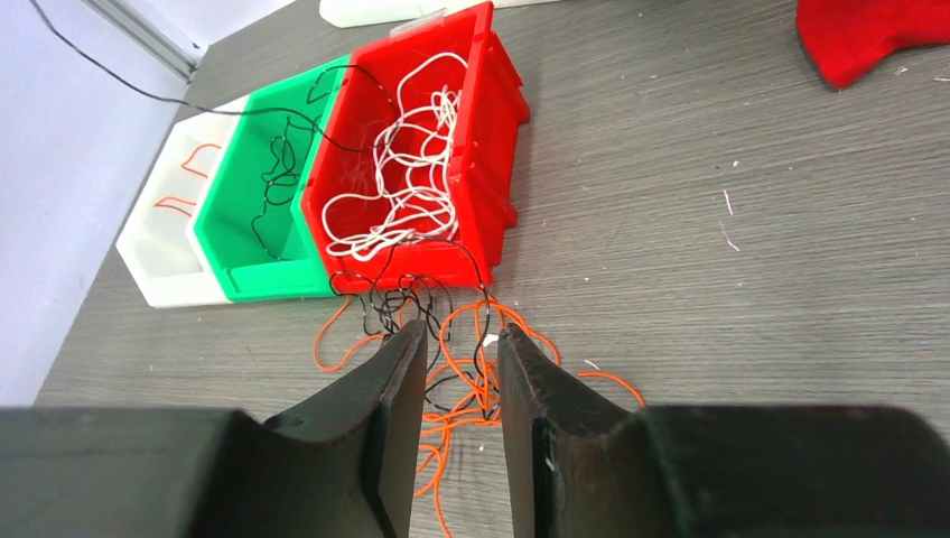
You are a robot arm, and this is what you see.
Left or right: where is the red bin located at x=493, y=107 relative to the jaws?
right
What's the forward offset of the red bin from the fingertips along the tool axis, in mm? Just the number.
200
